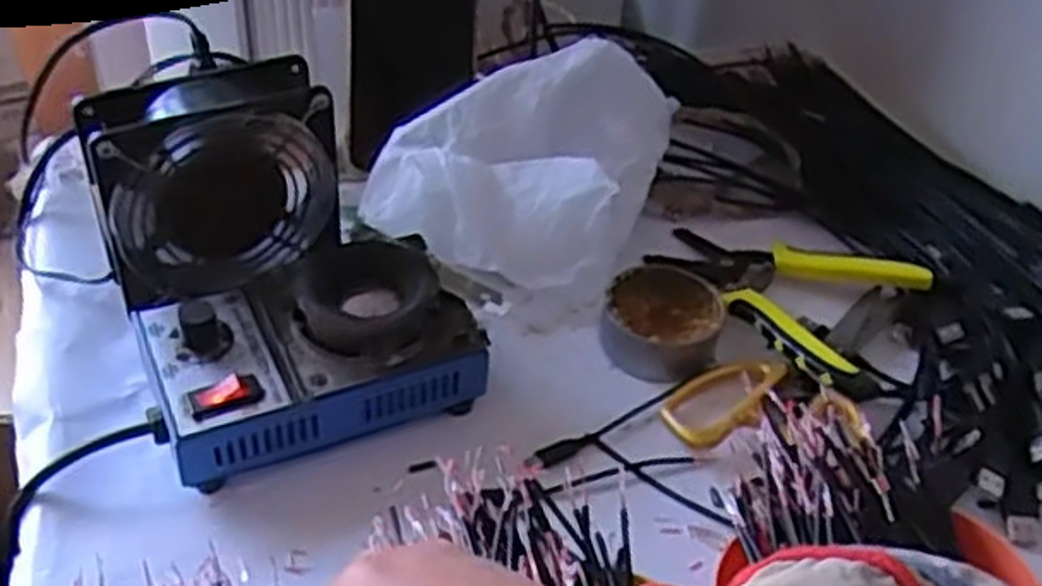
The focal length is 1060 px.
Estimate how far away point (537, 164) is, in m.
0.566
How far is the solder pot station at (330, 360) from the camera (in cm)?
51.3
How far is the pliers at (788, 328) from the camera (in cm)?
59.5
